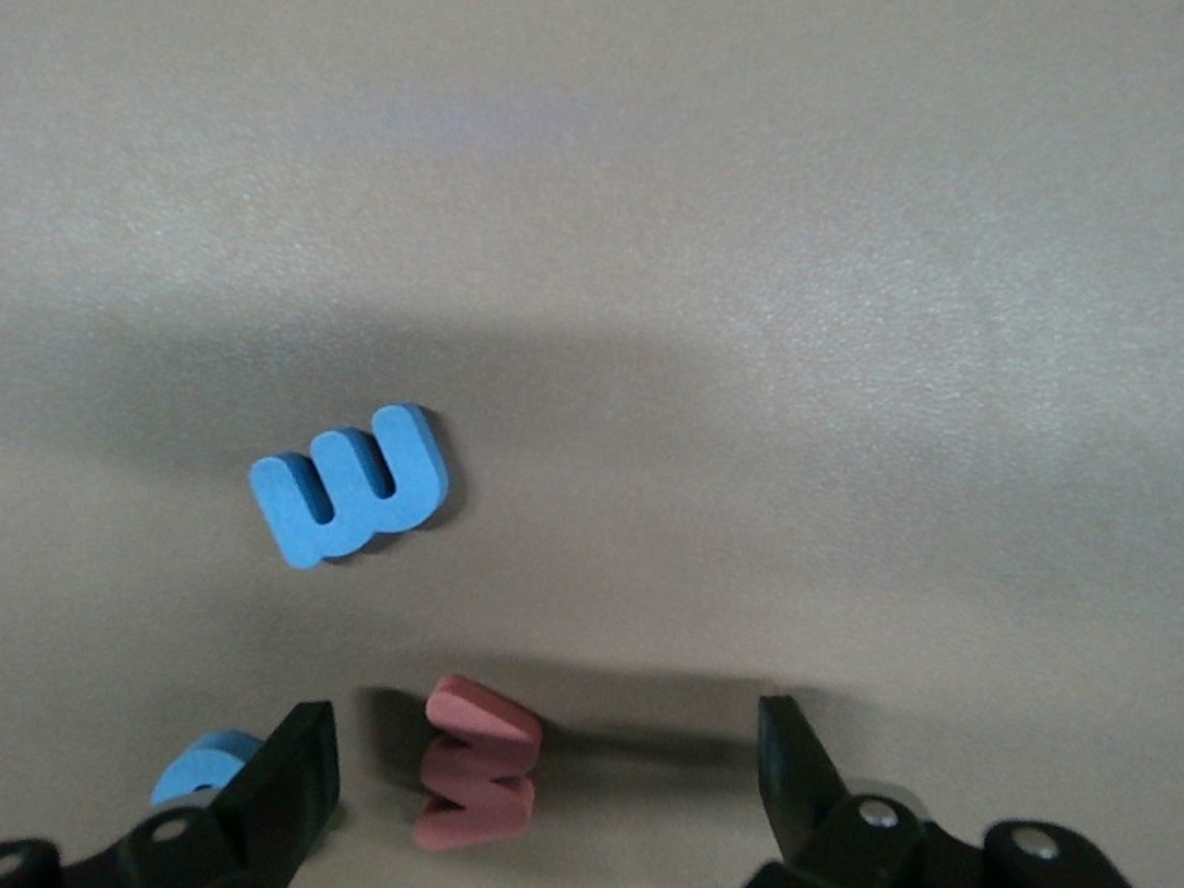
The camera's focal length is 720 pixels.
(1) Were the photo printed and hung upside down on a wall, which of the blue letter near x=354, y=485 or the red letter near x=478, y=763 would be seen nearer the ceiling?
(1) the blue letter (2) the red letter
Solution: (2)
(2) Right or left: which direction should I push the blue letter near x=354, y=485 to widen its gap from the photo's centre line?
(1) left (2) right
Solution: (1)
